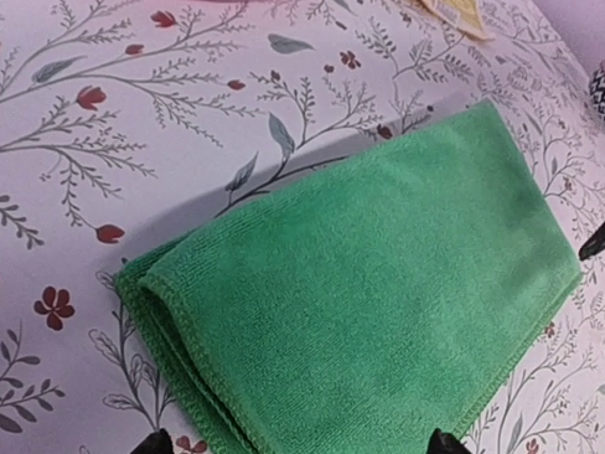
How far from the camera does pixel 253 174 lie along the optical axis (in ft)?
0.687

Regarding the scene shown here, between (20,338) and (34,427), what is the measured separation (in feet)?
0.116

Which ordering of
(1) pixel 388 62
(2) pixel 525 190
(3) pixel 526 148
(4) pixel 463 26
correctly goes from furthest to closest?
(4) pixel 463 26
(3) pixel 526 148
(1) pixel 388 62
(2) pixel 525 190

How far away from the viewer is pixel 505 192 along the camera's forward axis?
262mm

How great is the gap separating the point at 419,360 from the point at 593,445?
0.205m

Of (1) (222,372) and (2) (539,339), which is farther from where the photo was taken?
(2) (539,339)

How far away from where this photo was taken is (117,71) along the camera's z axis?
20.0 centimetres

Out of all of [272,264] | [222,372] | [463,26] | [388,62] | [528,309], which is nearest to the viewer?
[222,372]

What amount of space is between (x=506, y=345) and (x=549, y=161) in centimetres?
21.7

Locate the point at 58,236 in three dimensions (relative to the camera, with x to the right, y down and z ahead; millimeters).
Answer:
(-103, 3, 158)

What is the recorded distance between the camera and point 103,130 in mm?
184

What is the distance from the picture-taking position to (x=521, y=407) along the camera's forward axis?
0.224 metres

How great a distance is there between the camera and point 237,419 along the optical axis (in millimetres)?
145

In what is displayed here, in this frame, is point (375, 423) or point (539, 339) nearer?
point (375, 423)

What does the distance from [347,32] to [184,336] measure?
245mm

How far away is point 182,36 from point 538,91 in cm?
37.4

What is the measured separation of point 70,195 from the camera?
0.167 metres

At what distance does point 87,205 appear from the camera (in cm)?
16.9

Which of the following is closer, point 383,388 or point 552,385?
point 383,388

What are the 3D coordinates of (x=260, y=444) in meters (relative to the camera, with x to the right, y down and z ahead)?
(-0.016, 0.081, 0.143)

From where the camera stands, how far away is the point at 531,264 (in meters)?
0.249

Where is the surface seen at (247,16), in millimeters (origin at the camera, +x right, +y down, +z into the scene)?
(-36, -138, 254)

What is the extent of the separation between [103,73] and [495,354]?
10.21 inches
